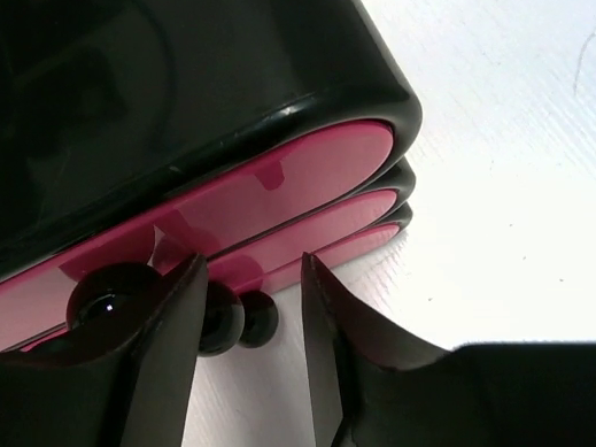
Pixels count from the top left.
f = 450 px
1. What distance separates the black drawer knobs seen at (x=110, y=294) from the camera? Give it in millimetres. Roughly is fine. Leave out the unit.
121
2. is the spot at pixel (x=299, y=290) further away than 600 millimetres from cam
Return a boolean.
false
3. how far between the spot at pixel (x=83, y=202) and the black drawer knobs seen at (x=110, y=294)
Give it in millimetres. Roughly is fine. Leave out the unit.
31
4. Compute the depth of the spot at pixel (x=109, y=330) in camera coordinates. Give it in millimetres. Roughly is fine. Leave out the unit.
82
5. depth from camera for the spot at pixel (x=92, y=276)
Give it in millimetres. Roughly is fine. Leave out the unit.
124
